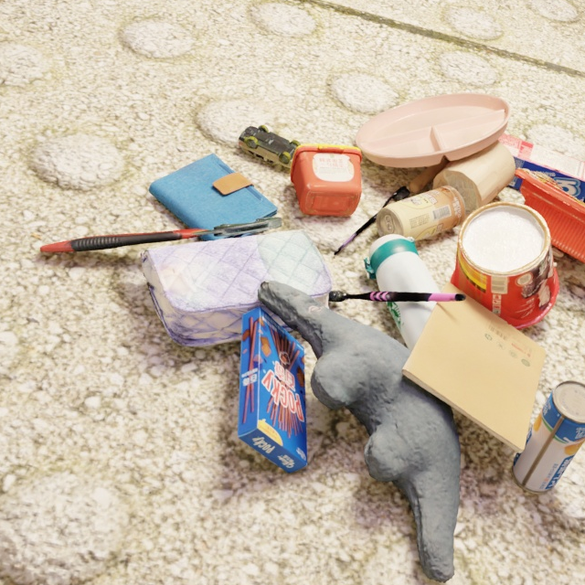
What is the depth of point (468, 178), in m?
1.158
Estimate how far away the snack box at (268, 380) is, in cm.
86.0
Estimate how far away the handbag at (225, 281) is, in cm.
94.9
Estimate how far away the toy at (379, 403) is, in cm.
86.0
